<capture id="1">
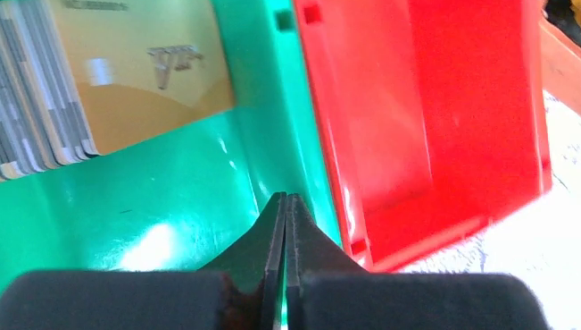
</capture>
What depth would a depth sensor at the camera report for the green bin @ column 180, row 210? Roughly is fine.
8 in
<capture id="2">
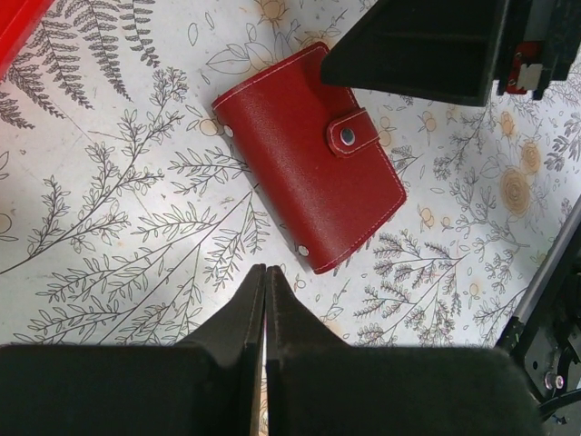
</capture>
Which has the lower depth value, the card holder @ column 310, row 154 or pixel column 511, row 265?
the card holder @ column 310, row 154
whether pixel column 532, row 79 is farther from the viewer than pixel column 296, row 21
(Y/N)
N
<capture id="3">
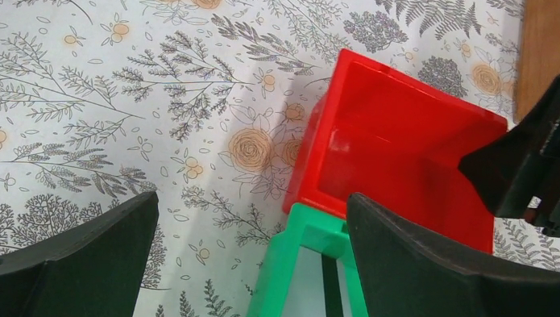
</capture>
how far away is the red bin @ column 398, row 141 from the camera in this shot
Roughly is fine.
13 in
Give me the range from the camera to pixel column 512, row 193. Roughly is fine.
10 in
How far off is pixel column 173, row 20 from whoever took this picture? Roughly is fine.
12 in
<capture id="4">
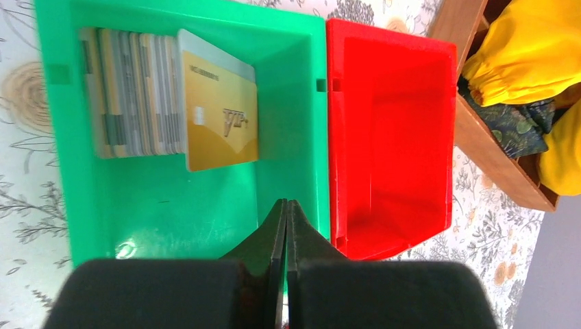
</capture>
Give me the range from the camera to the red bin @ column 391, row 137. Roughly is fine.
11 in
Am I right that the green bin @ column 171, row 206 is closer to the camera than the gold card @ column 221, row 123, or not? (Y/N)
N
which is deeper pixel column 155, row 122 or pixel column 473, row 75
pixel column 473, row 75
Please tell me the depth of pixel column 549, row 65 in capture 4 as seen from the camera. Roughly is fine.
10 in
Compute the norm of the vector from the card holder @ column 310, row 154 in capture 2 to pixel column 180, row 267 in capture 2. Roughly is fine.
3 in
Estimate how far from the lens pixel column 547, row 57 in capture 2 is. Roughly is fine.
6 in
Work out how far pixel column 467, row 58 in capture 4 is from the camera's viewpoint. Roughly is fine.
12 in
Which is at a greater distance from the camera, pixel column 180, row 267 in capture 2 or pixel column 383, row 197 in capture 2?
pixel column 383, row 197 in capture 2
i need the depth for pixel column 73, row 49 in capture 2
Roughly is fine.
7 in
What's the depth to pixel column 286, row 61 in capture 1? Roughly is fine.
5 in
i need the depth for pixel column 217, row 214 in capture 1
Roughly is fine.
8 in
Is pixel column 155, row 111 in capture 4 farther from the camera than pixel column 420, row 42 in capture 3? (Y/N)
N
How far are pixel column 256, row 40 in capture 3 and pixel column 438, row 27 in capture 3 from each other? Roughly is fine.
9 in
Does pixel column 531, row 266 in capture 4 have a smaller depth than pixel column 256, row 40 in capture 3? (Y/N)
N
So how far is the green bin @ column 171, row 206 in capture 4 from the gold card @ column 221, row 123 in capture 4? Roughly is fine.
3 in
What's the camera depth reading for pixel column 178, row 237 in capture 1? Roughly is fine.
8 in
